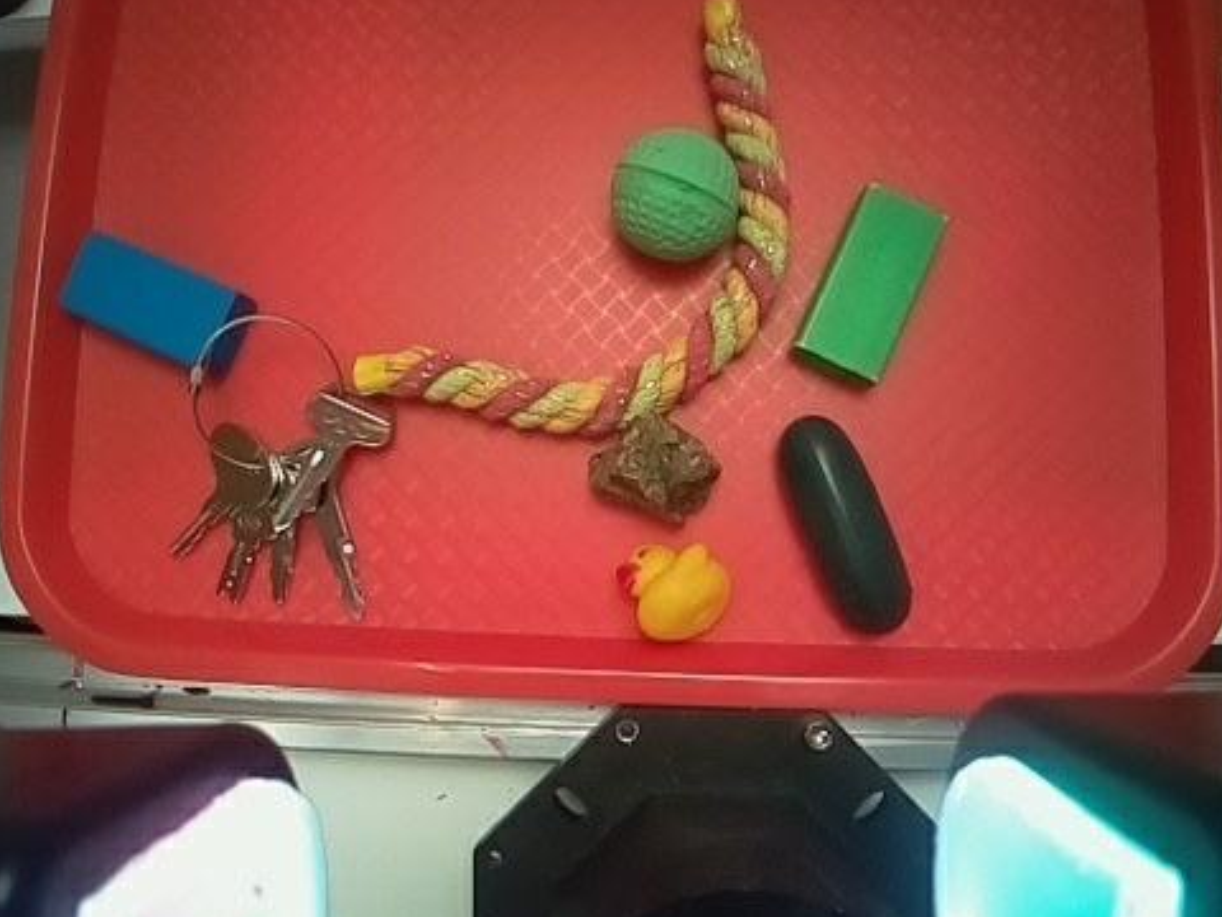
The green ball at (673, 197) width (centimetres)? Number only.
4
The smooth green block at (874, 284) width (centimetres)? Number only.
3
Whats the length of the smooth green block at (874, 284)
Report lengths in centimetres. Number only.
6
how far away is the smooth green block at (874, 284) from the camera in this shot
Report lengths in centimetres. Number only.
27
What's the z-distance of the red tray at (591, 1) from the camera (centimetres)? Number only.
29
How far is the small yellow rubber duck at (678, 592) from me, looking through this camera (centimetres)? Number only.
26
